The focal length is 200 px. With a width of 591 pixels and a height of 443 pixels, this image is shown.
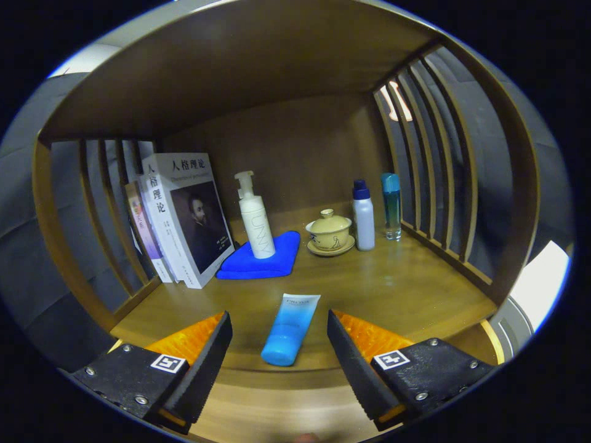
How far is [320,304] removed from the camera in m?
0.228

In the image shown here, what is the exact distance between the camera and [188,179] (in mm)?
318

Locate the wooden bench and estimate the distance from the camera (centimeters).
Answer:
(399, 289), 22.2 centimeters

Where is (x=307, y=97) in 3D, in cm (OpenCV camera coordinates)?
(3.5, -31.7, 36.8)

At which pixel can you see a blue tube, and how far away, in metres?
(289,330), 0.162 metres

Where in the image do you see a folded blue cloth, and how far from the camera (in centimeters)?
(261, 258), 34.5 centimeters

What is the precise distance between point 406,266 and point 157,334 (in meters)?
0.375

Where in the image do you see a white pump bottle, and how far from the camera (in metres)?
(255, 218), 0.342 metres

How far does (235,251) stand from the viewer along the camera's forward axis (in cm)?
38.0

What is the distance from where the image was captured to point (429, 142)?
0.770 feet

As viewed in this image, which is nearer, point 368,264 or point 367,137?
point 368,264

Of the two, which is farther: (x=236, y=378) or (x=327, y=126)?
(x=327, y=126)

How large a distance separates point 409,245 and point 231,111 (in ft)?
1.585

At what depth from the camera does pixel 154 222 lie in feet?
0.915

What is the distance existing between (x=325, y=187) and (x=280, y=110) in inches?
8.75

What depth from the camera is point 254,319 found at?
21.6cm

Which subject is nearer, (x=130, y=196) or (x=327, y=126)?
(x=130, y=196)

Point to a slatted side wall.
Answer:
(92, 215)

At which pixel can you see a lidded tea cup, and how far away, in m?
[330,232], 0.323 m

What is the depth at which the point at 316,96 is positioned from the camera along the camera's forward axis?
365 mm

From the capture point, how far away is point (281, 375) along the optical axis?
5.10 inches

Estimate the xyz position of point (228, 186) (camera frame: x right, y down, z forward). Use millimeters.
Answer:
(-150, -91, 431)

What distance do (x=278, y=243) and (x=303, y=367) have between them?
28.3 cm
